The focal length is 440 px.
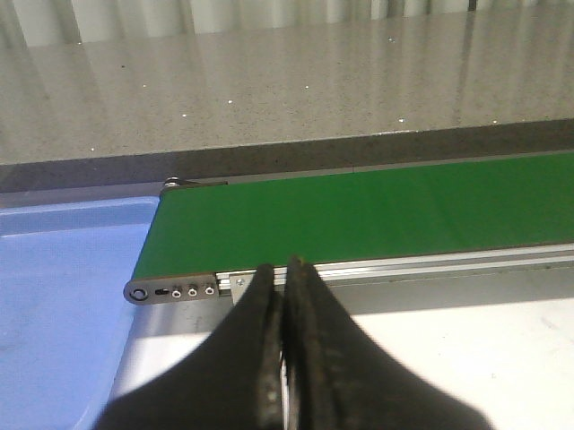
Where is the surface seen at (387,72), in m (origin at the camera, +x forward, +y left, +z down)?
(0.735, -0.167, -0.205)

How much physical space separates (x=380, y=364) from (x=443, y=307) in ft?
1.26

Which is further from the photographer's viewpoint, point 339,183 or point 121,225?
point 121,225

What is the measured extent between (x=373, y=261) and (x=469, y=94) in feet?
1.18

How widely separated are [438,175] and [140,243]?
360 millimetres

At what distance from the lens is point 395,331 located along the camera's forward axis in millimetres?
405

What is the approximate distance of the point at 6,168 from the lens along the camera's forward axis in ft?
1.80

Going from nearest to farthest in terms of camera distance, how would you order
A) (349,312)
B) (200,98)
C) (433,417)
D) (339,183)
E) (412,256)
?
(433,417), (412,256), (349,312), (339,183), (200,98)

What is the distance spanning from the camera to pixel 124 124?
62.4cm

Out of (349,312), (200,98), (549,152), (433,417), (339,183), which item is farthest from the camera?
(200,98)

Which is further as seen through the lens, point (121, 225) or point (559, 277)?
point (121, 225)

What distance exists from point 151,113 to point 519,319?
21.27 inches

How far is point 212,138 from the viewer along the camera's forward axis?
0.56m

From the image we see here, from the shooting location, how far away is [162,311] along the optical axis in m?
0.45

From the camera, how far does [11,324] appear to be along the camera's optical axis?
1.449 feet

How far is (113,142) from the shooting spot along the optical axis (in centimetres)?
57.6

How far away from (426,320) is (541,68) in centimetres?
49.5

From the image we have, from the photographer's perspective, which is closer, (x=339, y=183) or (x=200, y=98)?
(x=339, y=183)

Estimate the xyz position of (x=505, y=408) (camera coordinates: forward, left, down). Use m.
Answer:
(0.337, -0.165, 0.163)

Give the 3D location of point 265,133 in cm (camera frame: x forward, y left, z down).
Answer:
(56.5, 2.9, -7.9)

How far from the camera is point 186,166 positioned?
55.4 cm

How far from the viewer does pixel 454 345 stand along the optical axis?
1.271 feet

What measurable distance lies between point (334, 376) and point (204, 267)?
0.34 metres
